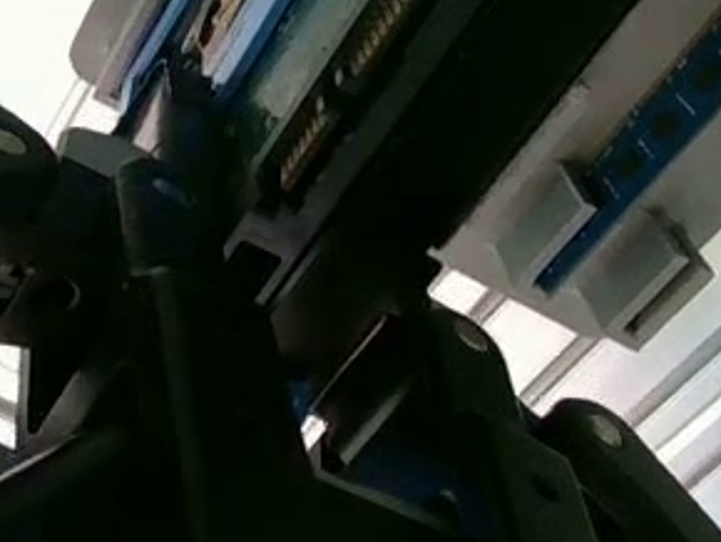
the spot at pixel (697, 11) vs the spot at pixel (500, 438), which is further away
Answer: The spot at pixel (697, 11), by depth.
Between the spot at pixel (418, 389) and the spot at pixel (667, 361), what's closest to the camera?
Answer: Pretty sure it's the spot at pixel (418, 389).
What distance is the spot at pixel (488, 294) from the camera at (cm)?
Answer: About 35.6 cm from the camera.
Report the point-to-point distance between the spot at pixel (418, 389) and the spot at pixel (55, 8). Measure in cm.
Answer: They're about 21.0 cm apart.
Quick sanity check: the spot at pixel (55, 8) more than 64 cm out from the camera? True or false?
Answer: False.
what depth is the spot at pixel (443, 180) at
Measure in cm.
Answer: 11.2 cm.
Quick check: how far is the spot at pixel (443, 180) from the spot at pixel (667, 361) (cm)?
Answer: Roughly 28.9 cm in a straight line.
